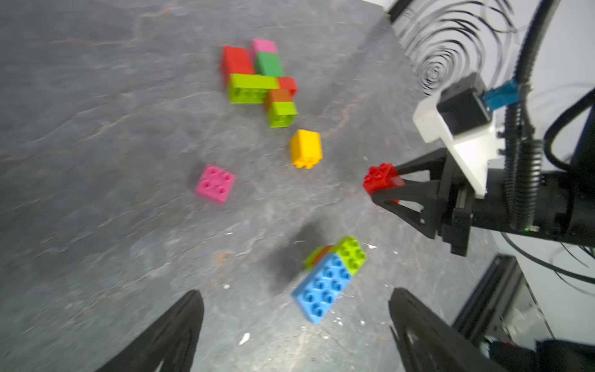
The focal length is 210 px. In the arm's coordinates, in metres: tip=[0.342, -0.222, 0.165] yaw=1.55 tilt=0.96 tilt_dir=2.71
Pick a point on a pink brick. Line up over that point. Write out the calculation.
Pink brick: pixel (213, 186)
Spot straight below the gripper: (223, 288)
Error right in the picture: about -0.026 m
Error up in the picture: about 0.097 m
Picture right, in the arm's axes = (cos(yaw), sin(yaw)) = (cos(1.55), sin(1.55)) = (0.021, 1.000)
Picture up, in the arm's axes = (-sin(yaw), cos(yaw)) = (-1.000, 0.021)
Move = error right * picture right + error up * picture up = -0.026 * (0.021, 1.000) + 0.097 * (-1.000, 0.021) = (-0.098, -0.024) m
New position = tip + move = (0.342, -0.222) + (-0.098, -0.024) = (0.244, -0.246) m
Distance to move = sqrt((-0.098)^2 + (-0.024)^2) = 0.101 m
Already lined up (within 0.02 m)? 0.101 >= 0.02, so no
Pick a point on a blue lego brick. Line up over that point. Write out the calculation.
Blue lego brick: pixel (315, 295)
Spot straight below the gripper: (223, 288)
Error right in the picture: about 0.077 m
Error up in the picture: about -0.005 m
Picture right, in the arm's axes = (cos(yaw), sin(yaw)) = (cos(1.55), sin(1.55)) = (0.021, 1.000)
Picture up, in the arm's axes = (-sin(yaw), cos(yaw)) = (-1.000, 0.021)
Move = error right * picture right + error up * picture up = 0.077 * (0.021, 1.000) + (-0.005) * (-1.000, 0.021) = (0.007, 0.077) m
New position = tip + move = (0.342, -0.222) + (0.007, 0.077) = (0.349, -0.145) m
Distance to move = sqrt(0.007^2 + 0.077^2) = 0.077 m
Already lined up (within 0.02 m)? 0.077 >= 0.02, so no
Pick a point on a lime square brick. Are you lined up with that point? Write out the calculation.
Lime square brick: pixel (249, 87)
Spot straight below the gripper: (223, 288)
Error right in the picture: about -0.003 m
Error up in the picture: about 0.228 m
Picture right, in the arm's axes = (cos(yaw), sin(yaw)) = (cos(1.55), sin(1.55)) = (0.021, 1.000)
Picture up, in the arm's axes = (-sin(yaw), cos(yaw)) = (-1.000, 0.021)
Move = error right * picture right + error up * picture up = -0.003 * (0.021, 1.000) + 0.228 * (-1.000, 0.021) = (-0.228, 0.002) m
New position = tip + move = (0.342, -0.222) + (-0.228, 0.002) = (0.114, -0.220) m
Distance to move = sqrt((-0.228)^2 + 0.002^2) = 0.228 m
Lined up (within 0.02 m)? 0.228 >= 0.02, so no
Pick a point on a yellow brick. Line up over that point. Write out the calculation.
Yellow brick: pixel (306, 149)
Spot straight below the gripper: (223, 288)
Error right in the picture: about 0.086 m
Error up in the picture: about 0.165 m
Picture right, in the arm's axes = (cos(yaw), sin(yaw)) = (cos(1.55), sin(1.55)) = (0.021, 1.000)
Picture up, in the arm's axes = (-sin(yaw), cos(yaw)) = (-1.000, 0.021)
Move = error right * picture right + error up * picture up = 0.086 * (0.021, 1.000) + 0.165 * (-1.000, 0.021) = (-0.163, 0.089) m
New position = tip + move = (0.342, -0.222) + (-0.163, 0.089) = (0.179, -0.133) m
Distance to move = sqrt((-0.163)^2 + 0.089^2) = 0.186 m
Already lined up (within 0.02 m)? 0.186 >= 0.02, so no
